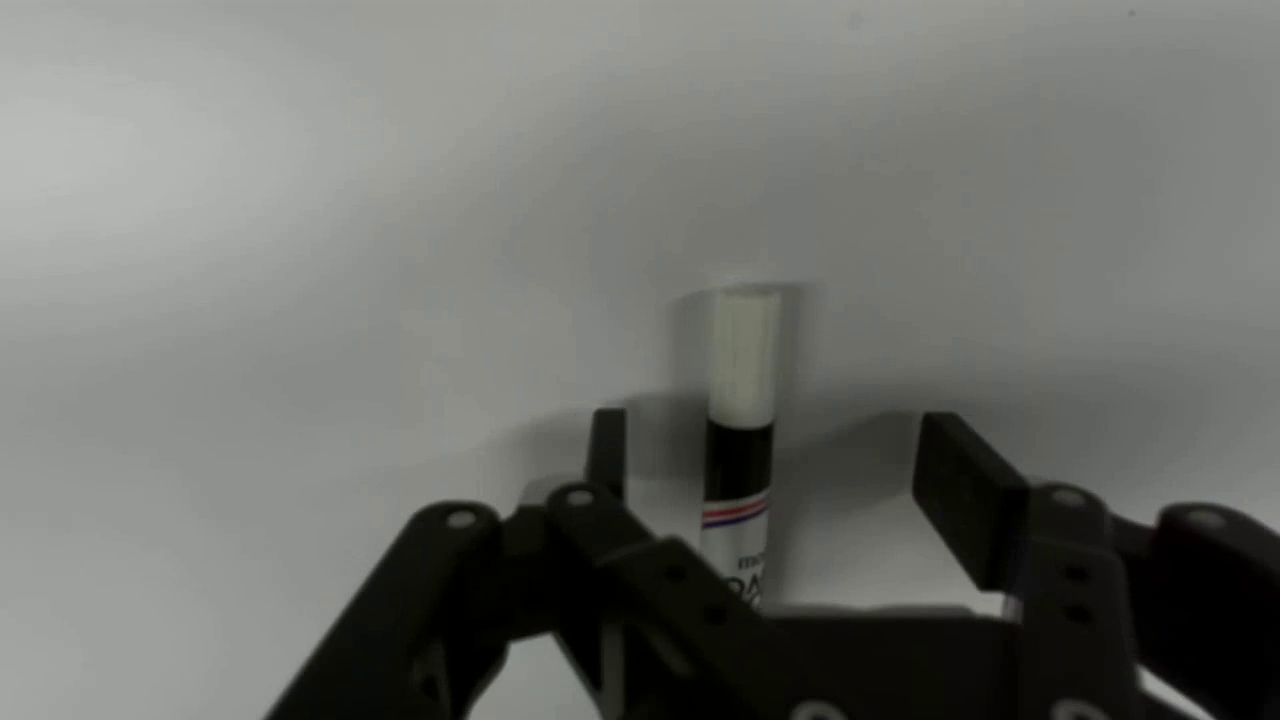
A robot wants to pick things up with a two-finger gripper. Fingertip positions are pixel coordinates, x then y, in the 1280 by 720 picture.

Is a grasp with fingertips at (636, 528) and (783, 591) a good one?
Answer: No

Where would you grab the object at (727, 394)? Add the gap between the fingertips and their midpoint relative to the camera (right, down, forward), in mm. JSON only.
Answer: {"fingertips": [[656, 439], [818, 441]], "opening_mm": 37, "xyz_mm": [22, 18, 170]}

